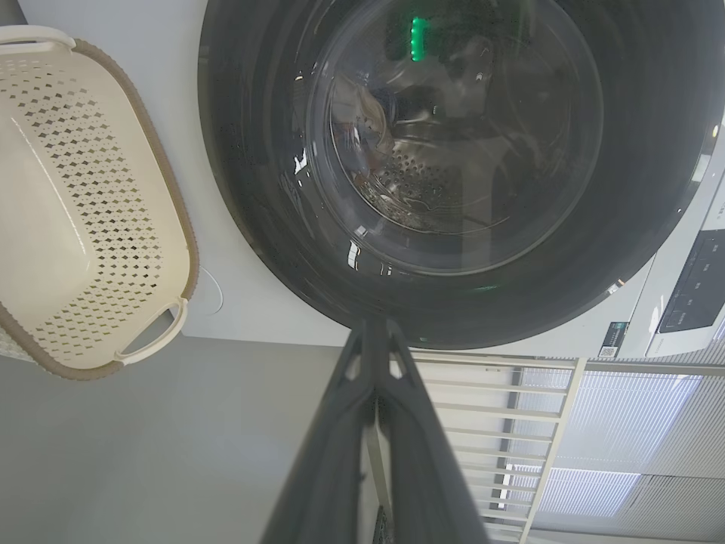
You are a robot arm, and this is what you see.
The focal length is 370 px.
Input: Which object lies further away from the lens, the spot at (101, 485) or the green light @ (417, 38)?
Output: The spot at (101, 485).
Input: Which is nearest the camera out of the spot at (295, 335) and the spot at (513, 199)?
Output: The spot at (513, 199).
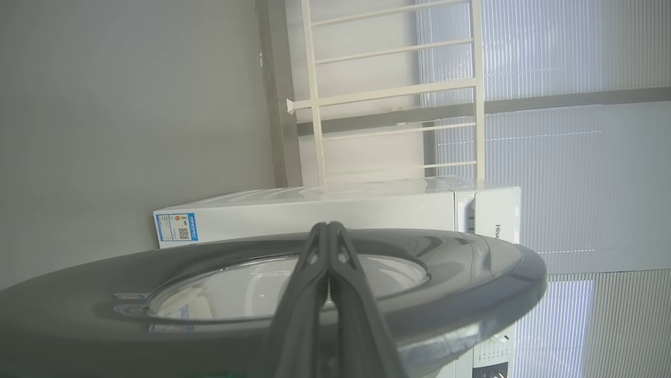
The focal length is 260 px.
Input: Which object lies further away from the lens, the spot at (590, 190) or the spot at (231, 184)?
Output: The spot at (590, 190).
Input: Which is nearest the camera out of the spot at (544, 16) and the spot at (90, 255)?
Output: The spot at (90, 255).
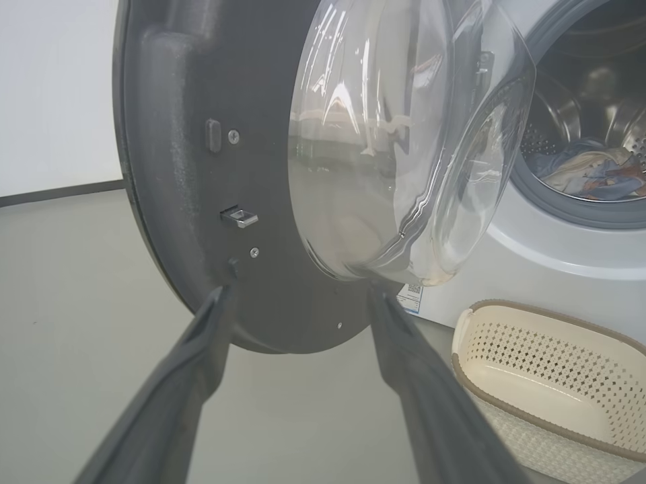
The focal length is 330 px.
Input: Which object lies further away from the lens, the big white washing machine @ (587, 269) or the spot at (347, 156)?
Output: The big white washing machine @ (587, 269).
Input: Which is nearest the camera out of the large round black-rimmed door @ (184, 201) and the cream perforated plastic basket @ (552, 323)?
Output: The large round black-rimmed door.
